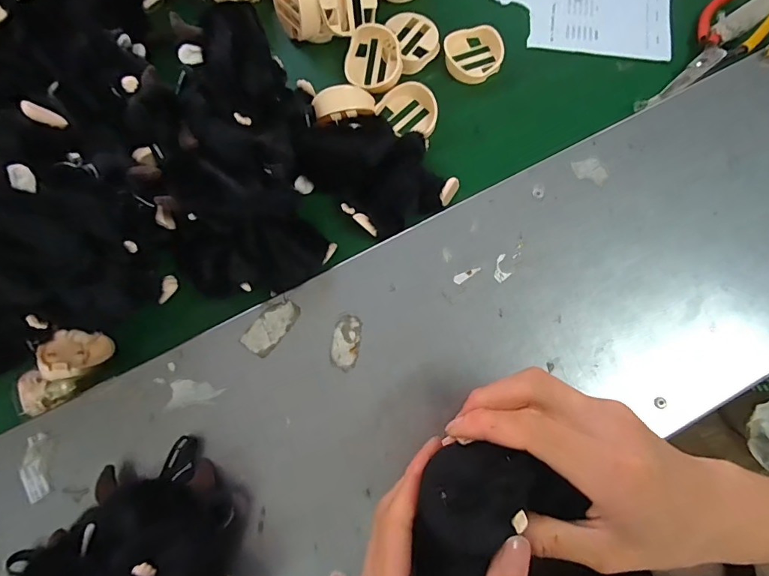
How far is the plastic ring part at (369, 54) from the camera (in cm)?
40.7
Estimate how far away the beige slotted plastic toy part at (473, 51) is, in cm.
41.2
